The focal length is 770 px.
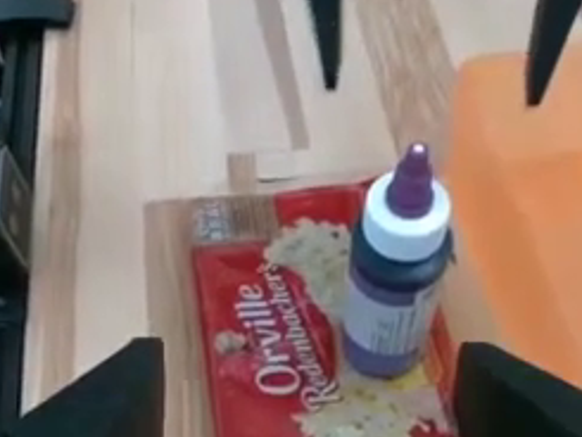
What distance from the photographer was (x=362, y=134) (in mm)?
413

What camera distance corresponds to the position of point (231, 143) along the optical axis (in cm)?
40.6

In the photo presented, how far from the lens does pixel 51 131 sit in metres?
0.406

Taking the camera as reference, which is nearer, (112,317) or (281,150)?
(112,317)

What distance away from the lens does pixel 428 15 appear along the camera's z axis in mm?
473

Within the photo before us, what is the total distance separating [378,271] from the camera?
0.827ft

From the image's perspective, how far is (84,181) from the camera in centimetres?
38.6

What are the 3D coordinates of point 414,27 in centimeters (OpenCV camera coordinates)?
(7.2, -11.3, 46.7)

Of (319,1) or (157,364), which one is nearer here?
(157,364)

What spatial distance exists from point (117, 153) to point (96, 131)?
20mm

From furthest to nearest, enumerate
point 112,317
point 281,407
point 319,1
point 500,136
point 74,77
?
point 74,77, point 500,136, point 112,317, point 281,407, point 319,1

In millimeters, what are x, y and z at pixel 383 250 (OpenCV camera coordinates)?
(29, 10, 247)

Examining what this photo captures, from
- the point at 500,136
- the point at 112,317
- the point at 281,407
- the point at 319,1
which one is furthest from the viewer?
the point at 500,136

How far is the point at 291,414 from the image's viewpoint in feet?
0.993

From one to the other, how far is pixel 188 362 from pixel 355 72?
200 mm

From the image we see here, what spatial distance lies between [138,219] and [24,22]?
0.162 metres

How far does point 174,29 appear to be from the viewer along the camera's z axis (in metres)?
0.458

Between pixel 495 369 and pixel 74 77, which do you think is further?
pixel 74 77

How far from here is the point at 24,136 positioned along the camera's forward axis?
15.89 inches

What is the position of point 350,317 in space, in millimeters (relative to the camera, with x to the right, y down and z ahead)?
(22, 37, 290)

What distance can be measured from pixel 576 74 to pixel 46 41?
290 millimetres

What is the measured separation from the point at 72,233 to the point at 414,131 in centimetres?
18.6

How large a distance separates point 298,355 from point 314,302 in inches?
1.05
